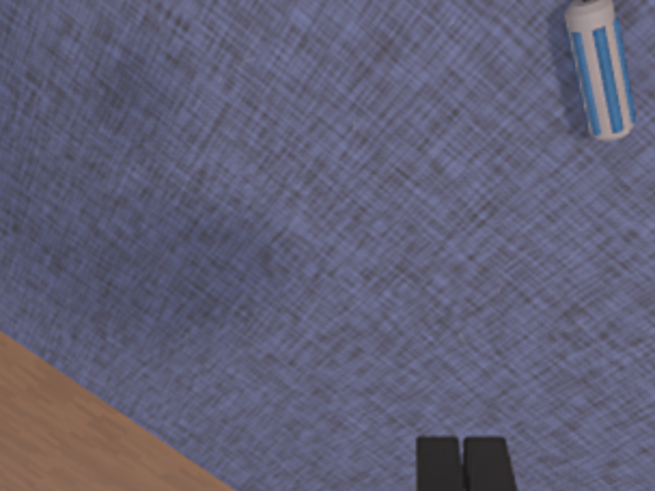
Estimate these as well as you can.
(1) Please tell me the depth of the screwdriver located at (597, 52) as seen from the camera. Use cm.
Solution: 29.5 cm
(2) Figure out whether the surface at (425, 237) or the surface at (173, 257) is nearer the camera.
Solution: the surface at (425, 237)
(3) Estimate how far from the lens the surface at (263, 119) is. Use cm.
Solution: 40.7 cm
(4) The surface at (483, 95) nearer to the lens than the surface at (166, 117)?
Solution: yes
(5) Distance from camera to the surface at (373, 147): does it exceed 20 cm?
Solution: yes
(6) What distance is the surface at (511, 145) from the camera at? Use cm.
Solution: 35.8 cm
(7) How far are the screwdriver located at (597, 52) and the surface at (263, 119) from each other? Use cm.
Solution: 18.7 cm
(8) The surface at (173, 257) to the surface at (425, 237), how far? Use cm.
Solution: 18.6 cm
